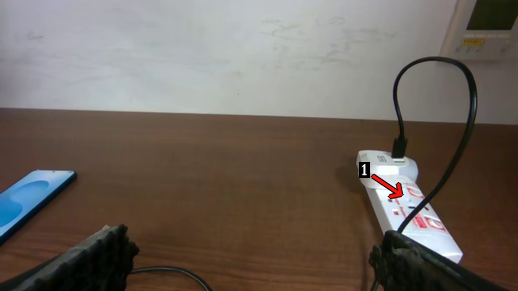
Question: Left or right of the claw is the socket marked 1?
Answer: Right.

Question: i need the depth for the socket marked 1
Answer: 33.9 cm.

